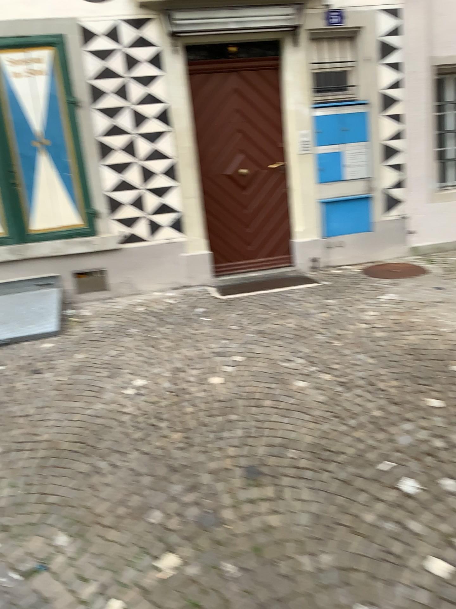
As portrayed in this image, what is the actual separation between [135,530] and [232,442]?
2.31 feet

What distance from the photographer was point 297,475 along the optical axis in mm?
2350

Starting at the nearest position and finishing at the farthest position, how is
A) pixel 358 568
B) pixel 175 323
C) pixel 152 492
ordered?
pixel 358 568
pixel 152 492
pixel 175 323

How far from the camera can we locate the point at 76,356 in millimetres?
4055

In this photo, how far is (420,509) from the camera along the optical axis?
2070 mm

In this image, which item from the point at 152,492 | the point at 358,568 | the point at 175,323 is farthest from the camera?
the point at 175,323

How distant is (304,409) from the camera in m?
2.88

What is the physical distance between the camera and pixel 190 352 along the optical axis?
3.85 metres

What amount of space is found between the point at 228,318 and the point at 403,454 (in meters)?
2.28

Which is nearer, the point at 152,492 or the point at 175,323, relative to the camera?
the point at 152,492

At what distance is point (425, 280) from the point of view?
493 centimetres

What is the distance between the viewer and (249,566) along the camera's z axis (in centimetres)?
189

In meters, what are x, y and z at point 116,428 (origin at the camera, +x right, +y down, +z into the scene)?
(-0.65, 0.72, 2.93)

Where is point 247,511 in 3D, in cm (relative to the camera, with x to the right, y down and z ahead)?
(8, 89, 217)

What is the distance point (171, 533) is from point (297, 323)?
2341 mm

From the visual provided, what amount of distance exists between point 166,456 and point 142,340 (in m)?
1.74

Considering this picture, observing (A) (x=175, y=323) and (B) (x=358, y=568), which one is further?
(A) (x=175, y=323)

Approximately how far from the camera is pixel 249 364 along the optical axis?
3.52 m

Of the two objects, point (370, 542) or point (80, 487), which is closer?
point (370, 542)

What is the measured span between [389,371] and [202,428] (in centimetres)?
125

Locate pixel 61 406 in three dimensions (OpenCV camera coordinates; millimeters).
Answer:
(-1076, 669, 3271)

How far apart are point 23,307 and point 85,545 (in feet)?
10.7

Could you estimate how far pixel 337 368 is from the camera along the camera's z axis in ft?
10.9
